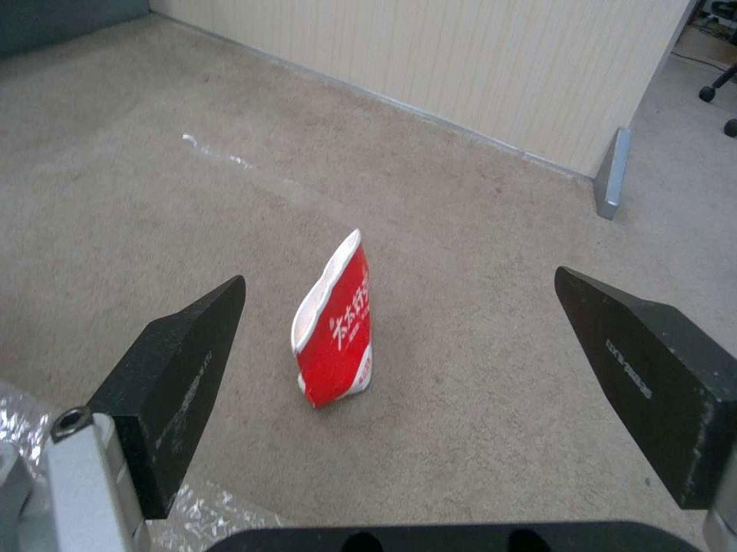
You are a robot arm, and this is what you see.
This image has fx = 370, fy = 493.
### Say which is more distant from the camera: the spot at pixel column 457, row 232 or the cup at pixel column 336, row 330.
the spot at pixel column 457, row 232

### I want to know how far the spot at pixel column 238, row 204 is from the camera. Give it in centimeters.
57.2 centimeters

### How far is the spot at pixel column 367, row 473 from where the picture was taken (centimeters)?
35.8 centimeters

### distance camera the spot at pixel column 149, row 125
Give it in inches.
25.9 inches

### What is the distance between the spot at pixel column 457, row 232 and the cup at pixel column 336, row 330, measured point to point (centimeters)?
33.6 centimeters

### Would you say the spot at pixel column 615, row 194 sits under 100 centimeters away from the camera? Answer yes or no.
yes

